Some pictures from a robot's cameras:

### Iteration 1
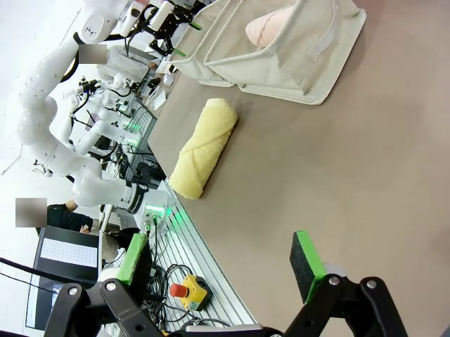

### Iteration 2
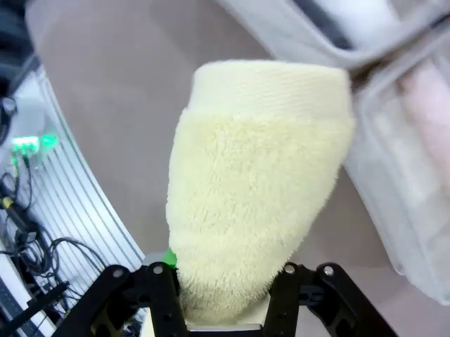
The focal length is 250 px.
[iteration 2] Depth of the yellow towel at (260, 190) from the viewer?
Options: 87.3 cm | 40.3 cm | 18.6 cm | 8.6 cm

8.6 cm

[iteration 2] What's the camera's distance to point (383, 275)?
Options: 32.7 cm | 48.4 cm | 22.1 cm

32.7 cm

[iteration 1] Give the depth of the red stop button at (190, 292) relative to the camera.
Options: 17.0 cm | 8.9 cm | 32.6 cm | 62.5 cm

62.5 cm

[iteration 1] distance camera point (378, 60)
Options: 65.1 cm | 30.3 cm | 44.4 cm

30.3 cm

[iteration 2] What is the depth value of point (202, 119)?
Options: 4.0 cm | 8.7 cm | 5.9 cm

8.7 cm

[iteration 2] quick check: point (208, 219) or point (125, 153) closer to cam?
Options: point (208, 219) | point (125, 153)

point (208, 219)

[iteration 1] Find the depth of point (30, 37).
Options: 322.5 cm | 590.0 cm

322.5 cm

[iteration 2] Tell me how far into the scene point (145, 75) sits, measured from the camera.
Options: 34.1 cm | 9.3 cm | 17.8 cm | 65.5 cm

34.1 cm

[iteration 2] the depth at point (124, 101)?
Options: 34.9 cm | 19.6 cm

34.9 cm

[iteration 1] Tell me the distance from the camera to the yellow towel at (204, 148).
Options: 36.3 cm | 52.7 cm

52.7 cm

